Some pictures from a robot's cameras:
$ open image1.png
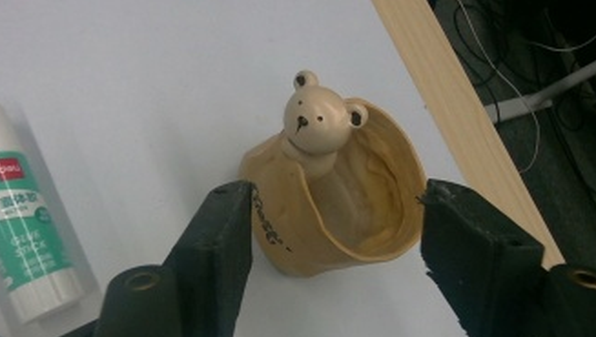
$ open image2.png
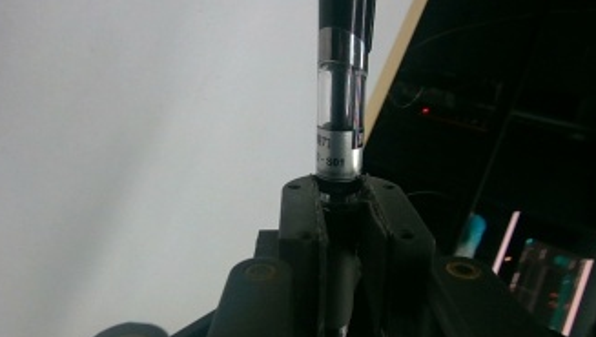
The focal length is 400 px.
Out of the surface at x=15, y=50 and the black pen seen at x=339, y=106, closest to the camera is the black pen seen at x=339, y=106.
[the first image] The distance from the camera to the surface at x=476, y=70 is 141.7 centimetres.
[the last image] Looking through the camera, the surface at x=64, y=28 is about 15.6 centimetres away.
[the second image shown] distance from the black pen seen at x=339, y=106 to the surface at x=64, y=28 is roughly 13.0 centimetres
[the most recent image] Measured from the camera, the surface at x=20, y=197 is 15.9 centimetres away.
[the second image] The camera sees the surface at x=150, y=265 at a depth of 23.1 centimetres.
